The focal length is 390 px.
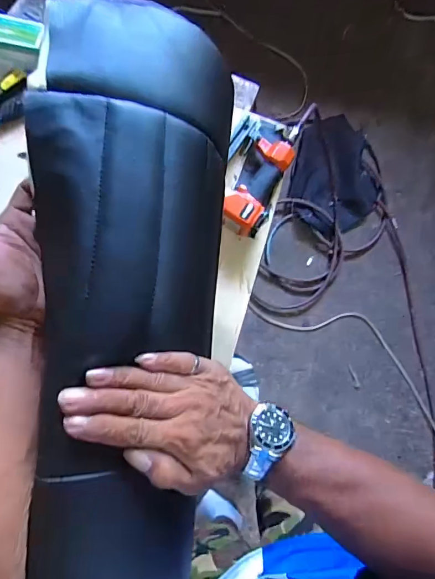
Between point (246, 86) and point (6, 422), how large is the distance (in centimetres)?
77.4

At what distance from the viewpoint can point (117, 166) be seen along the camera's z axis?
30.5 cm

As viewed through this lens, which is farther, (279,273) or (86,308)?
(279,273)

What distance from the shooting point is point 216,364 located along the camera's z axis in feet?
1.15

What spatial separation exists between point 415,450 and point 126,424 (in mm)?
1221

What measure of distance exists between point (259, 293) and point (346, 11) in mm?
1018

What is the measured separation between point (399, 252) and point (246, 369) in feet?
2.10

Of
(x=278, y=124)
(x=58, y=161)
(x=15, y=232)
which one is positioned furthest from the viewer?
(x=278, y=124)

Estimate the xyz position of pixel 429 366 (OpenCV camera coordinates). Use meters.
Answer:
(0.690, 0.249, 1.265)

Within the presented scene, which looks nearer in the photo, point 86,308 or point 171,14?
point 86,308

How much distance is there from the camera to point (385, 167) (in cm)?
142.0

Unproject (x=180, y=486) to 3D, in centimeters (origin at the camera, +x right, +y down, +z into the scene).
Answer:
(-2.9, 15.5, 30.6)

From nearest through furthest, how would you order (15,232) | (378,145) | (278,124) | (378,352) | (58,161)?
(58,161), (15,232), (278,124), (378,352), (378,145)

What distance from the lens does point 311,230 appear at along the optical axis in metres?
1.27

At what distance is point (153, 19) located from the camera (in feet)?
1.12

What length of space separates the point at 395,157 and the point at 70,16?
1.35 metres

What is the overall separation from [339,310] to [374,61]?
90.8 centimetres

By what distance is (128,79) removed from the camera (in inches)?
12.19

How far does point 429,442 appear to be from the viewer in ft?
3.99

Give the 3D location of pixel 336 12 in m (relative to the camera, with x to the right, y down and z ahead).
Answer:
(0.409, -0.955, 1.343)

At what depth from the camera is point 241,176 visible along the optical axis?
780mm

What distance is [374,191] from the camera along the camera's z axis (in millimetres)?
1325

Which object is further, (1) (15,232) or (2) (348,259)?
(2) (348,259)
